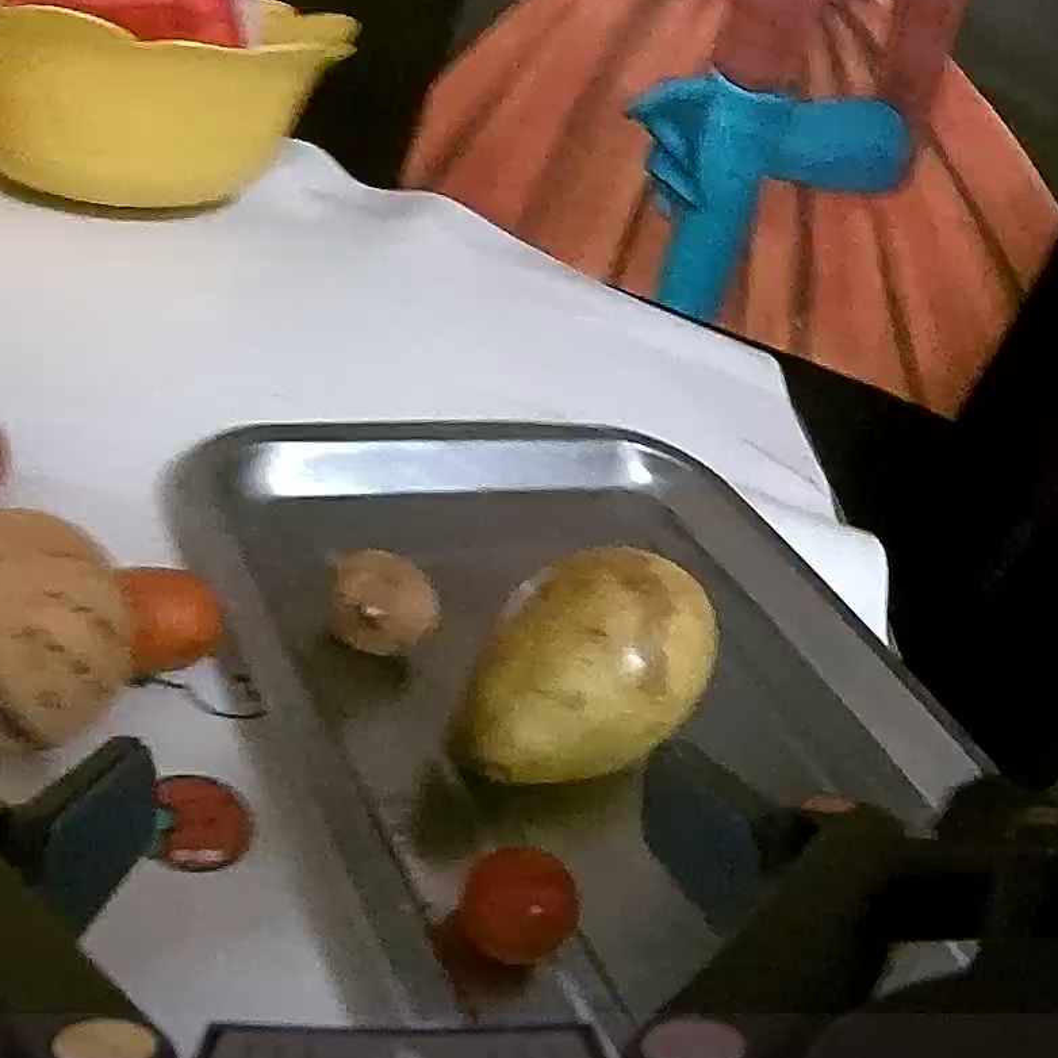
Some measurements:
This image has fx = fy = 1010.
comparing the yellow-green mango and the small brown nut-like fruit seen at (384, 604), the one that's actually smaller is the small brown nut-like fruit.
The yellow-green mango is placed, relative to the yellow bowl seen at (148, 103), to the right in this shot.
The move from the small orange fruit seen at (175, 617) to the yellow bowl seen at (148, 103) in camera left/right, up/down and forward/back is 5 centimetres to the left, 20 centimetres up and 17 centimetres forward.
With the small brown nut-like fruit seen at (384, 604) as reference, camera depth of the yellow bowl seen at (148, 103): farther.
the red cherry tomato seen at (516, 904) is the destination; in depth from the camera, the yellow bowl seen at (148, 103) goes closer
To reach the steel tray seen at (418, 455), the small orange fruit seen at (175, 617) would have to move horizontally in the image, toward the right.
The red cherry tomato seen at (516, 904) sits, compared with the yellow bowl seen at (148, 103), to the right in the photo.
